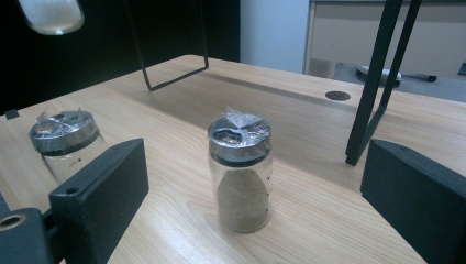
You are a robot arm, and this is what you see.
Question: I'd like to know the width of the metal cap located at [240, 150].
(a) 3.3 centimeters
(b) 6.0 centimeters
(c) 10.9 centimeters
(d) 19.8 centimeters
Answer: b

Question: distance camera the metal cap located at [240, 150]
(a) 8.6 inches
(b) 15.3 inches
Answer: a

